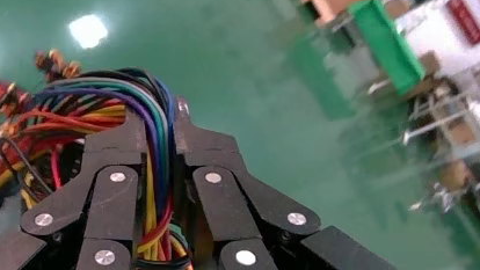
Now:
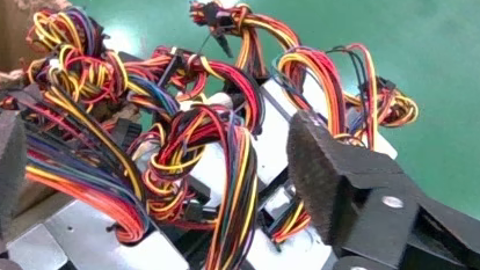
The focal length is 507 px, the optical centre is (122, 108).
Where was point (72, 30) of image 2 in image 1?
out of view
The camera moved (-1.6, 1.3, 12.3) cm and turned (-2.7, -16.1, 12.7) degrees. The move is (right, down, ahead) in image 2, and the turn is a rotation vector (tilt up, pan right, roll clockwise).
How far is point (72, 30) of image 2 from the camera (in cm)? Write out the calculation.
In image 1: out of view, so can't triangulate
Estimated depth ≈ 38.6 cm
